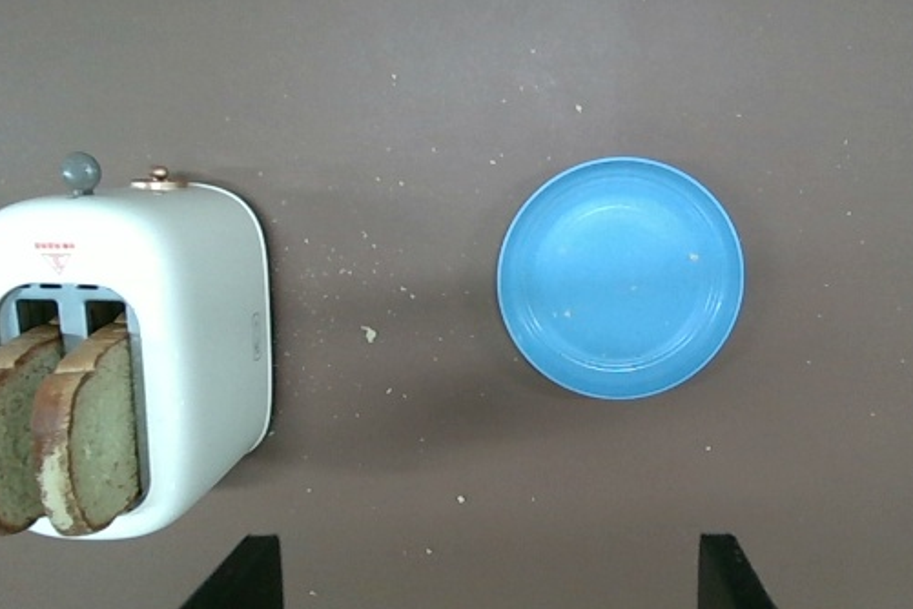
Were the blue plate near (618, 281) exchanged with an item placed at the very middle of the picture, in which direction, right or left, would the item be carried?
a. right
b. left
-> a
Is a rightward sweep from the image centre the one that risks meeting the blue plate near (618, 281)?
a. yes
b. no
-> a
